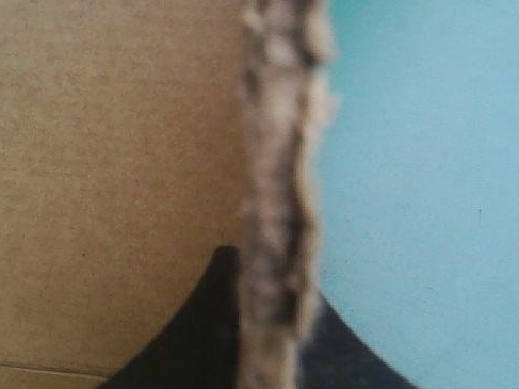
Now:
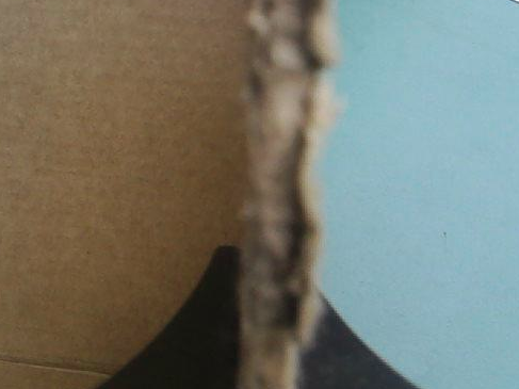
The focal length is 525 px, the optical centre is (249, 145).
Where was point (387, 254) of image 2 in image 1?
[412, 224]
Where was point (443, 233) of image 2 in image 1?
[471, 207]
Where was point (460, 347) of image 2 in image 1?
[482, 318]
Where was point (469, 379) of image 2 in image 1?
[489, 350]
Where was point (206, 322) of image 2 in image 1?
on the gripper
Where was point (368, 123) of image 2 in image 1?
[400, 96]
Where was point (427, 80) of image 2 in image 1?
[464, 55]
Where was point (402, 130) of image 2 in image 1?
[434, 104]
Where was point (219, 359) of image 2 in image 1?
on the gripper
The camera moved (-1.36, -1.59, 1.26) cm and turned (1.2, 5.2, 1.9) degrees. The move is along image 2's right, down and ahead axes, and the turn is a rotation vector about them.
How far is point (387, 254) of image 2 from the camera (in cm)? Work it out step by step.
In image 1: (412, 224)
Lens distortion: small
With the camera's turn undone = (412, 224) rotated by (-1.2, -5.2, -1.9) degrees = (364, 229)
Parallax in y = 229 - 254 = -25 px
Pixels from centre = 229 - 145 = 84 px
Depth = (focal length * move down - pixels from centre * move ahead) / parallax = (525 * (-1.59) - 84 * 1.26) / (-25) = (-834.75 - 105.84) / (-25) = -940.59 / (-25) = 37.6 cm
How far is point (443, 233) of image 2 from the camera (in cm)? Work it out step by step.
In image 1: (471, 207)
Lens distortion: small
With the camera's turn undone = (471, 207) rotated by (-1.2, -5.2, -1.9) degrees = (419, 210)
Parallax in x = 419 - 443 = -24 px
Pixels from centre = 419 - 249 = 170 px
Depth = (focal length * move right - pixels from centre * move ahead) / parallax = (525 * (-1.36) - 170 * 1.26) / (-24) = (-714 - 214.2) / (-24) = -928.2 / (-24) = 38.7 cm
